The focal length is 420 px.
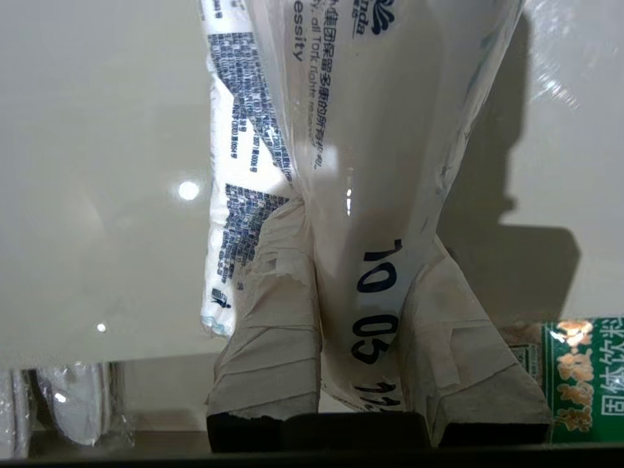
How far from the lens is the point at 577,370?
31.1cm

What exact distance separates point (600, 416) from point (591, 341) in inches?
2.32

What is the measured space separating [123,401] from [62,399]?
3.02 inches

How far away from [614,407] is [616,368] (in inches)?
1.19

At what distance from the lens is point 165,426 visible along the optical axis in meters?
0.562

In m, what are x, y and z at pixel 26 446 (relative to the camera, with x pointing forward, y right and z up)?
(0.557, -0.385, -0.288)

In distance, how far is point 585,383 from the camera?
311 millimetres

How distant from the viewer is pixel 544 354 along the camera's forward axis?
31.9 cm

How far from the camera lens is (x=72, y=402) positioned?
54.7 centimetres

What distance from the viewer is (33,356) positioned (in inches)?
9.92

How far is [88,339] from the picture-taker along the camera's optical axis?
0.229 metres

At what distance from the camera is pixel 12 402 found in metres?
0.549

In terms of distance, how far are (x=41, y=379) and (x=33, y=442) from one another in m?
0.094

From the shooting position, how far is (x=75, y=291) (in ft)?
0.717

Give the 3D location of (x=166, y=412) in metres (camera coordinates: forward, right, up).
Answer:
(0.551, -0.194, -0.237)

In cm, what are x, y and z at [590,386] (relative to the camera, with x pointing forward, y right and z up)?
(31.0, 20.9, -11.4)
